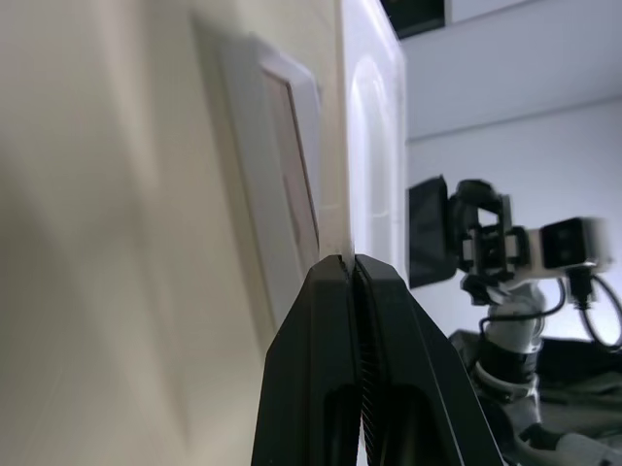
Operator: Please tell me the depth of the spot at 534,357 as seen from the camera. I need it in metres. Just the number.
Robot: 0.376
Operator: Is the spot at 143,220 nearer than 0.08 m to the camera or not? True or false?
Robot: False.
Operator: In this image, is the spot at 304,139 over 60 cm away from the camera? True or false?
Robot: False.
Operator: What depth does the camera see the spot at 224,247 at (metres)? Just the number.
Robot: 0.185
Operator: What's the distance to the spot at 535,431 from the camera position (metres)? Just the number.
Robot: 0.381
